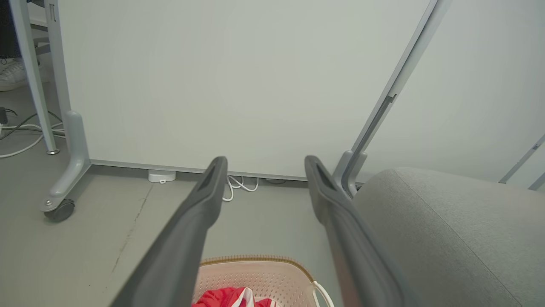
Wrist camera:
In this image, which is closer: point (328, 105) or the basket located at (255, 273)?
the basket located at (255, 273)
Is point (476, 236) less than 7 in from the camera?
nope
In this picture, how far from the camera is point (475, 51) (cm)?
72.2 cm
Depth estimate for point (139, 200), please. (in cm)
67.4 cm
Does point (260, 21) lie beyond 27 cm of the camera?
yep
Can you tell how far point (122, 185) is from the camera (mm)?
705 mm
